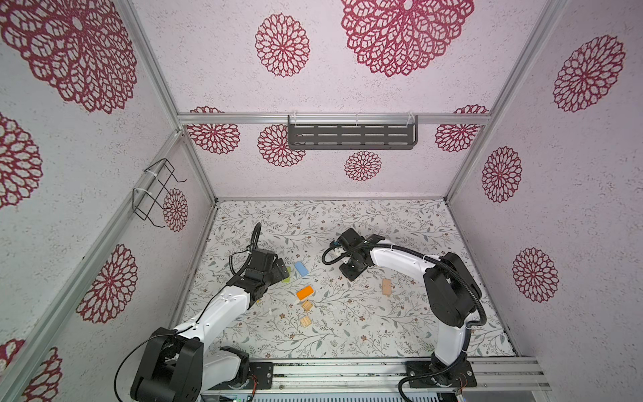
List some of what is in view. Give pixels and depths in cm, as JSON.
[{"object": "natural wood block", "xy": [307, 305], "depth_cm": 88.4}, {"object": "orange wood block", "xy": [302, 294], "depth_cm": 92.6}, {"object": "long natural wood block", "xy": [386, 282], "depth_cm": 94.8}, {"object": "blue wood block", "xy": [302, 269], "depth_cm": 98.3}, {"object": "grooved natural block", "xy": [305, 321], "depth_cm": 85.1}]
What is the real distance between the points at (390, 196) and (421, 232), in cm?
25.5
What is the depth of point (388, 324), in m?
0.859
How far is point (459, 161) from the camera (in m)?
1.131
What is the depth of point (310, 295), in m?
0.925
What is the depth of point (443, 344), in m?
0.619
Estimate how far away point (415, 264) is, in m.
0.556
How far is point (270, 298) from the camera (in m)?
0.917
